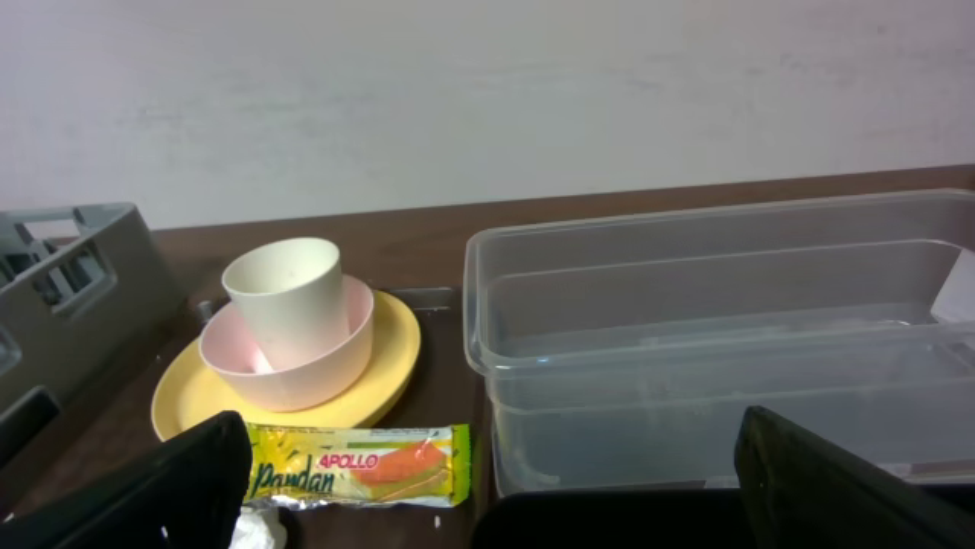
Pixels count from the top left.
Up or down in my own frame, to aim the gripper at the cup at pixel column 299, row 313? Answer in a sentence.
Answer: To aim directly at the cup at pixel column 299, row 313, the end effector must shift, in its own frame, down.
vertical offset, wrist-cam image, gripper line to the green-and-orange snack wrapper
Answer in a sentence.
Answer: The green-and-orange snack wrapper is 141 mm down.
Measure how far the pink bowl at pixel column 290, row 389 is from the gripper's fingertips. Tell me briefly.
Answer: 253 mm.
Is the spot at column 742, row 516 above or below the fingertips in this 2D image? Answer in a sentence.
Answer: In the 2D image, the spot at column 742, row 516 is below the fingertips.
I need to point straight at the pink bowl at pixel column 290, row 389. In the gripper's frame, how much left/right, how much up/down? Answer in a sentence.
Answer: Move the gripper 124 mm left and 126 mm down.
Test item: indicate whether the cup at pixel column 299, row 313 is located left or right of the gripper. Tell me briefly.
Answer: Left!
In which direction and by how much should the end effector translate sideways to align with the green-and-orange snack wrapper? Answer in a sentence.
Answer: My estimate is 65 mm left.
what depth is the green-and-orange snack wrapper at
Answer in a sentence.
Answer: It's 274 mm away.
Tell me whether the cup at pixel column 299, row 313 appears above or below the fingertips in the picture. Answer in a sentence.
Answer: In the picture, the cup at pixel column 299, row 313 is above the fingertips.
